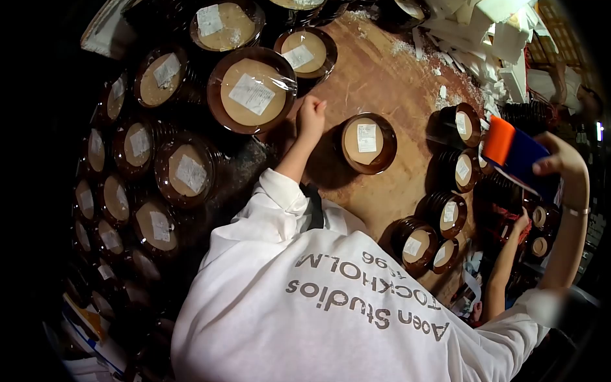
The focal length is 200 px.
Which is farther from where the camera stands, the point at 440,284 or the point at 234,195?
the point at 440,284

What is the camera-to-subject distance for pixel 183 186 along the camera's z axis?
1.146 feet

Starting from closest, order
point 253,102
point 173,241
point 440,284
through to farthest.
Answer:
1. point 253,102
2. point 173,241
3. point 440,284

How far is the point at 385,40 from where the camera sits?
0.49 meters

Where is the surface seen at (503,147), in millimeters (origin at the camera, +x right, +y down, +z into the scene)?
(237, -54, 146)

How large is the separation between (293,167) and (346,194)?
274mm

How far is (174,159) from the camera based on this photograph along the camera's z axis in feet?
1.09

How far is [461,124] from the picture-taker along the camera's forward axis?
0.48 metres

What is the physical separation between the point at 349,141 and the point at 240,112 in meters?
0.26

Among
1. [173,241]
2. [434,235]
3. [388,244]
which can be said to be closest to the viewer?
[173,241]

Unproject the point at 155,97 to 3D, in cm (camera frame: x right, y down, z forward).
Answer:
(-31.7, -19.5, 29.4)

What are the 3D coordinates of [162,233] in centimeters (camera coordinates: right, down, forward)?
(-33.0, 9.6, 36.6)

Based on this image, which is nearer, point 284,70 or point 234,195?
point 284,70

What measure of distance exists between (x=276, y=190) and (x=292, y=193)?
2.7 centimetres

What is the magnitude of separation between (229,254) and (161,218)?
285 mm

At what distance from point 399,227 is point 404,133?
0.994 feet

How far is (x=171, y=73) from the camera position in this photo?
29.4 cm

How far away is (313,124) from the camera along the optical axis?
385 millimetres

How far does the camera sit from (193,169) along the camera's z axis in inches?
13.61

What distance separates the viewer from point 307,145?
37.4 centimetres

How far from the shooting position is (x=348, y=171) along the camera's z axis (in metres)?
0.57

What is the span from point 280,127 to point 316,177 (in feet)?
0.56

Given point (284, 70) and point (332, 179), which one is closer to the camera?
point (284, 70)
